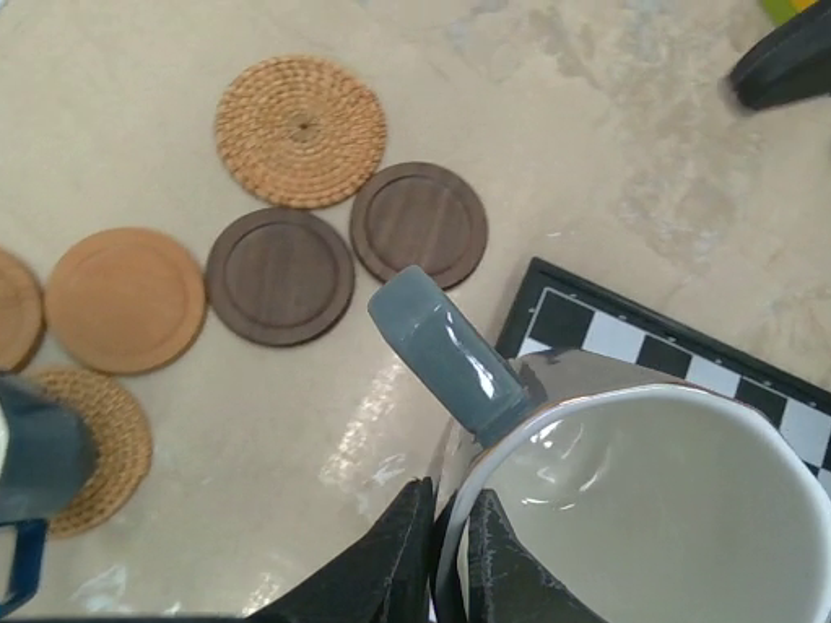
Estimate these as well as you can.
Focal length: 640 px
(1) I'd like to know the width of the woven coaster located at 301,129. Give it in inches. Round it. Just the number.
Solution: 4
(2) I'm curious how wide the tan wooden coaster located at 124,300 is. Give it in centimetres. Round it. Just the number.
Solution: 9
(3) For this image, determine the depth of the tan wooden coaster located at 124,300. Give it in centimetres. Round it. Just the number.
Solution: 38
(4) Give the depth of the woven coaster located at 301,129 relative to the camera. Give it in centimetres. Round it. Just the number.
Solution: 41
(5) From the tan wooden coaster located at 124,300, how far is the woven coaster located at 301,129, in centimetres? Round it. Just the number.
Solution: 16
